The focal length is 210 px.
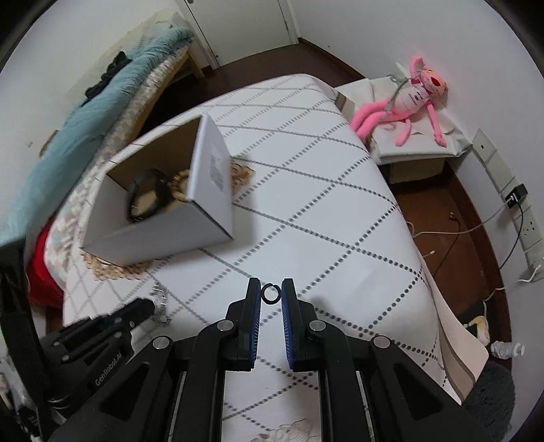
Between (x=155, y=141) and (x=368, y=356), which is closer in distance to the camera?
(x=368, y=356)

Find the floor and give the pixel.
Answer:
(461, 239)

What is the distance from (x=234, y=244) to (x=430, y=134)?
66.0cm

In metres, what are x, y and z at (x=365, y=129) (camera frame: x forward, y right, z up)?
(0.500, 0.269, 0.286)

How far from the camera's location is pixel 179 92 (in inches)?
61.70

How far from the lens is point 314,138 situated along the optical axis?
0.22 meters

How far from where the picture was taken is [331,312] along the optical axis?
0.14 metres

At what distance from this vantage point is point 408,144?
1.511 ft

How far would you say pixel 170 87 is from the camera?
165.8 centimetres

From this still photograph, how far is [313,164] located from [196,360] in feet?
0.65

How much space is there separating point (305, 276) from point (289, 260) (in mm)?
19

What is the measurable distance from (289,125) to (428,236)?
0.57m

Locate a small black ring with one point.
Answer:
(271,293)

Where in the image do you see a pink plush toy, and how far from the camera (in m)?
(404, 102), 0.461 m

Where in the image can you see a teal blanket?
(85, 129)

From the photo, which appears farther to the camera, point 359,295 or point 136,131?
point 136,131

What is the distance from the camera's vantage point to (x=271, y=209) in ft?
0.65

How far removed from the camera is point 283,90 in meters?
0.29

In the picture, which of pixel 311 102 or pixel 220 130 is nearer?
pixel 311 102

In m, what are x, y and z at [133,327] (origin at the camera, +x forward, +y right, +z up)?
(0.138, -0.117, -0.083)

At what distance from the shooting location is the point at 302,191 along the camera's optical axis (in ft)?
0.65

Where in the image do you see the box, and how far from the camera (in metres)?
[204, 218], 0.155 metres
